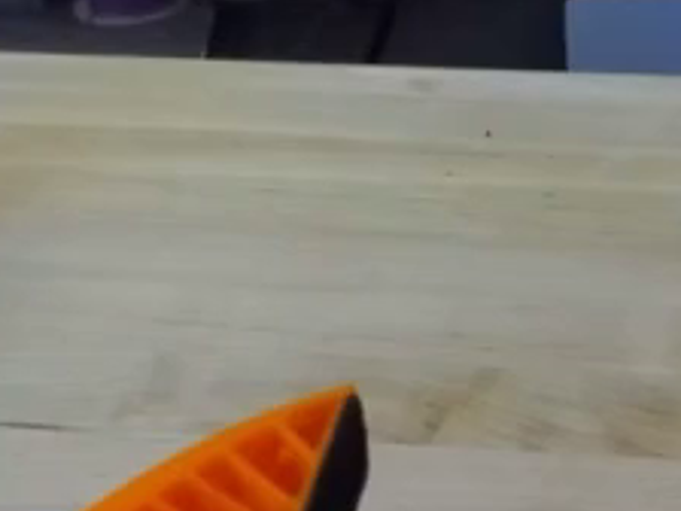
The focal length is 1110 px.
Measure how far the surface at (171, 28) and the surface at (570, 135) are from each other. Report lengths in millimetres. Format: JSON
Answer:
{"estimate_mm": 2561}
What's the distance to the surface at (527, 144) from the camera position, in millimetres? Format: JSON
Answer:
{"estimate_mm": 582}
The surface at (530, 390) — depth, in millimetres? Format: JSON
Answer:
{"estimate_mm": 424}
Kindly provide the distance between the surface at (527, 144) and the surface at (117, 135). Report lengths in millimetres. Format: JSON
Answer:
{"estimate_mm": 217}
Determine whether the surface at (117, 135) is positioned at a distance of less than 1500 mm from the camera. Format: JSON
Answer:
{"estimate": true}
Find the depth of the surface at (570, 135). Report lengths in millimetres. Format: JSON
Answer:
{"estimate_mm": 584}
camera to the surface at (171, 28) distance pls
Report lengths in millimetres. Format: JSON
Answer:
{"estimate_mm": 3039}
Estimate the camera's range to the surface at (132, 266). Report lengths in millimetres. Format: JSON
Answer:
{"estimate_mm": 529}
